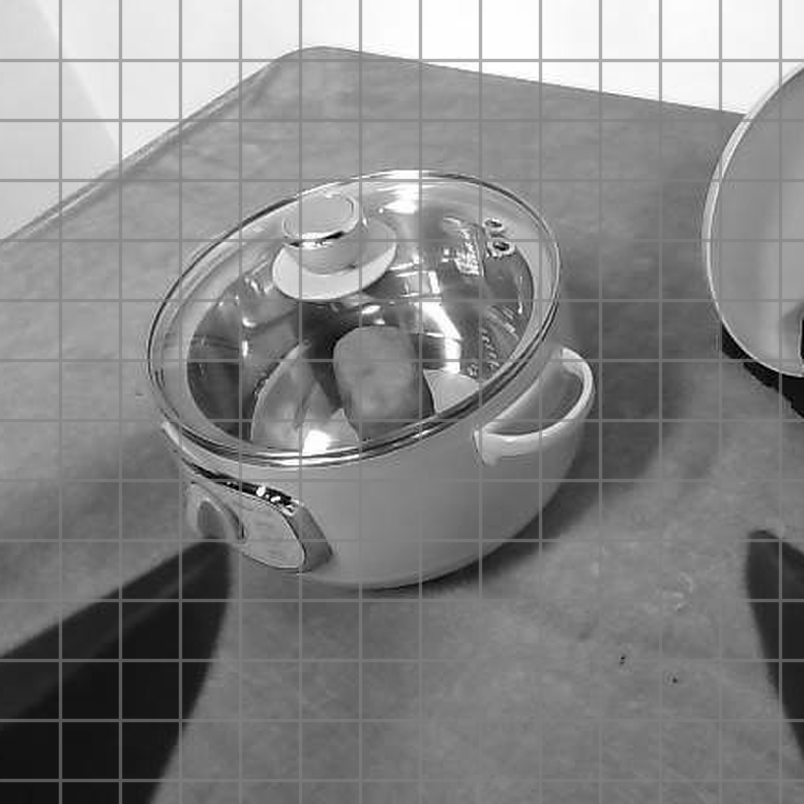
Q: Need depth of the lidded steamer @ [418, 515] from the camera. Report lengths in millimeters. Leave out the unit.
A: 424
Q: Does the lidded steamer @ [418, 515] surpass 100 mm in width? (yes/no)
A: yes
